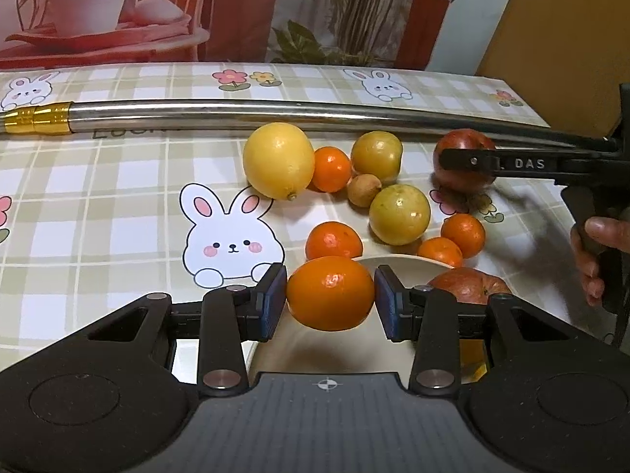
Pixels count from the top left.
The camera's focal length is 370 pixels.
Input: From which side of the photo should a sideways-moving cover start so that the small brown fruit @ (363, 190) stays visible longer than the red apple, right or left?
Output: Right.
Input: If the picture were mirrored horizontally, on which side of the red apple would the lemon show up, right or left?
Output: Right.
Input: A horizontal line sweeps down the photo from the top edge. Which of the small brown fruit @ (363, 190) or the red apple does it touch first?
Output: The small brown fruit.
